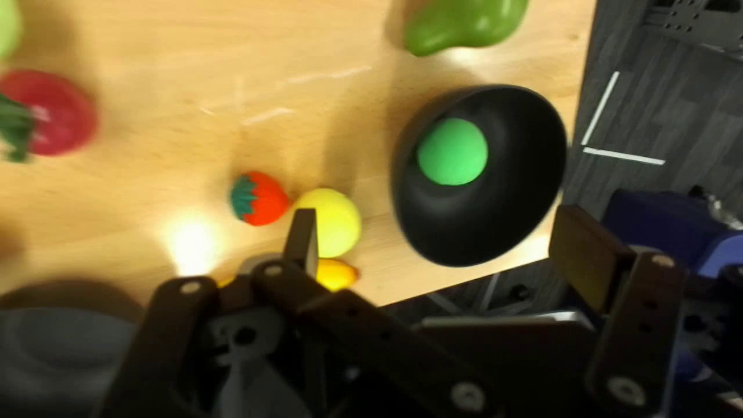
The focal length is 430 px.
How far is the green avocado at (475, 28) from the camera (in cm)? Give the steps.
Actual span ≈ 8.2 cm
Edges: (406, 28), (516, 28)
Span in pixels = 516 - 406 = 110 px
Distance = focal length × actual span / span in pixels = 430 × 8.2 / 110 = 32.1 cm
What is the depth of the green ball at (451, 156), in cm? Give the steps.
Actual span ≈ 5.9 cm
Edges: (429, 179), (479, 129)
Span in pixels = √((479 - 429)² + (179 - 129)²) = 71 px
Distance = focal length × actual span / span in pixels = 430 × 5.9 / 71 = 35.7 cm
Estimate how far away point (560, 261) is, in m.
0.151
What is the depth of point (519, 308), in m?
1.934
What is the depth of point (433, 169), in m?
0.366
